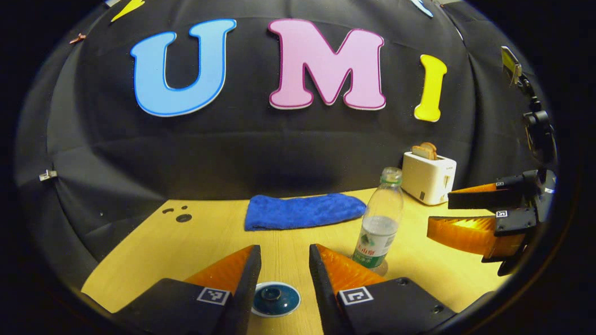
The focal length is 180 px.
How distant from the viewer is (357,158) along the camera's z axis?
0.571 m

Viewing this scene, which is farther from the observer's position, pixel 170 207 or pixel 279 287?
pixel 170 207

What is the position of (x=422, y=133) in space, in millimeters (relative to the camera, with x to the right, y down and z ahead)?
(473, -141, 560)

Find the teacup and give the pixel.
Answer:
[275,299]

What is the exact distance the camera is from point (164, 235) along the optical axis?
1.223 ft

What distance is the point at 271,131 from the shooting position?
47.6cm

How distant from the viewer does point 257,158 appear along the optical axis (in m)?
0.511

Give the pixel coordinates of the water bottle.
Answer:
(380,218)

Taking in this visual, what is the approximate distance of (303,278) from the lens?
28.2 cm

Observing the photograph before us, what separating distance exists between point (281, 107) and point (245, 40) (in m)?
0.238

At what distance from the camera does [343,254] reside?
34.6cm

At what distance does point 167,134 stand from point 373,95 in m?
0.607

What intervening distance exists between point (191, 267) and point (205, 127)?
0.395 m

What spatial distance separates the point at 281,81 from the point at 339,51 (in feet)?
0.645

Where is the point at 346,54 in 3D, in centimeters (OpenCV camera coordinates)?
(14.3, -35.3, 40.6)

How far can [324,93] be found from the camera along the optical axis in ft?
1.470

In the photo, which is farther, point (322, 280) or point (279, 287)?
point (279, 287)

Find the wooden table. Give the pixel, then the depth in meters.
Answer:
[200, 239], 0.390 meters

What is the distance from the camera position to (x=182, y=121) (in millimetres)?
410
